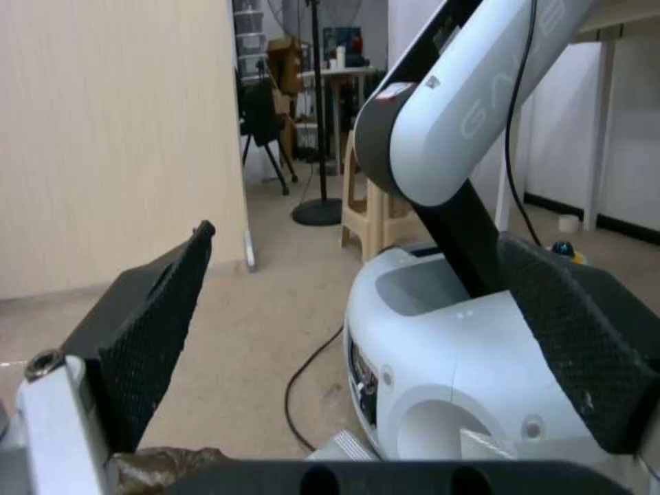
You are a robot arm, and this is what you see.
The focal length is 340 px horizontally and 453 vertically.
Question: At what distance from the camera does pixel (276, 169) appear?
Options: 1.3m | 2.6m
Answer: 2.6m

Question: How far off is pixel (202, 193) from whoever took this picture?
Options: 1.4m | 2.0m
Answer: 1.4m

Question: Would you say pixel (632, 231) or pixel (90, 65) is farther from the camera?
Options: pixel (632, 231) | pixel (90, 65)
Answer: pixel (632, 231)

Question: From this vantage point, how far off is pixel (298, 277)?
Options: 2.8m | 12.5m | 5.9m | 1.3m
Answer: 1.3m

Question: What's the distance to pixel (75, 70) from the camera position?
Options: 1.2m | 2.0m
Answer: 1.2m

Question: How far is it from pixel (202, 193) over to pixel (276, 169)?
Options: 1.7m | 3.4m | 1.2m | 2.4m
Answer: 1.2m

